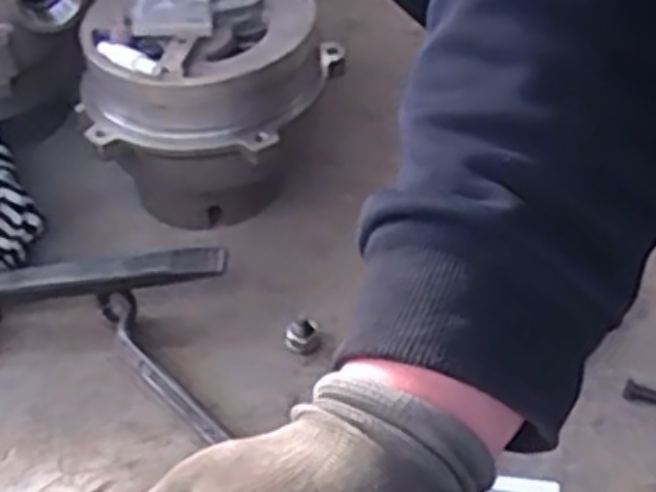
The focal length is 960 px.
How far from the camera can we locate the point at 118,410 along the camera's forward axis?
0.675m

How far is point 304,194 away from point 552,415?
553 millimetres

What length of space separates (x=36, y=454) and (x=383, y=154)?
431 millimetres

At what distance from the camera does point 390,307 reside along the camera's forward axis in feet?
1.059

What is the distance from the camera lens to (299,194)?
864 millimetres

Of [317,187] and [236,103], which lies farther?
[317,187]

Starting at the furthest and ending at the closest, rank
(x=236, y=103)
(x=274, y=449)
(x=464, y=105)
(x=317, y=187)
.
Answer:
1. (x=317, y=187)
2. (x=236, y=103)
3. (x=464, y=105)
4. (x=274, y=449)

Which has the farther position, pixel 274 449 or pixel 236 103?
pixel 236 103

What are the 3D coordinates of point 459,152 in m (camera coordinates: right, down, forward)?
(0.047, -0.033, 0.343)

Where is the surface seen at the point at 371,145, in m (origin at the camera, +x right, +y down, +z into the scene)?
(0.042, -0.095, 0.922)

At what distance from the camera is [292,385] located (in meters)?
0.686

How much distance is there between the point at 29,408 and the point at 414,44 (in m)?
0.546

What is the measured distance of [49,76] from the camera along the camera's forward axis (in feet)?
2.792

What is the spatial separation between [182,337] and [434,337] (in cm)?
44.4

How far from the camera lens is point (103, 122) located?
737 mm

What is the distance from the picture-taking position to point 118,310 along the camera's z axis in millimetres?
728

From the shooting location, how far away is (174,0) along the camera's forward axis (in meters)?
0.763

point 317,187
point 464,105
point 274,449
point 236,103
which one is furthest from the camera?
point 317,187

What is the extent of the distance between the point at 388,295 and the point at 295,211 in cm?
53.6

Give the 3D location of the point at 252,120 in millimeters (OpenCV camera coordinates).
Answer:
(-56, -93, 719)

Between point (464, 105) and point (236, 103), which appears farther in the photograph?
point (236, 103)

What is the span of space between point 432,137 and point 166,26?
44.1cm

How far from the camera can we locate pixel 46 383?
0.692 meters
